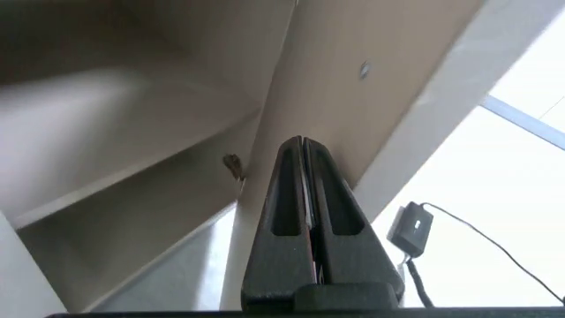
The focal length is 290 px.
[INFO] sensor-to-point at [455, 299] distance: 86 centimeters.
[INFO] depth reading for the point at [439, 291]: 87 centimeters.
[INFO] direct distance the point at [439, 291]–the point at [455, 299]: 5 centimeters.
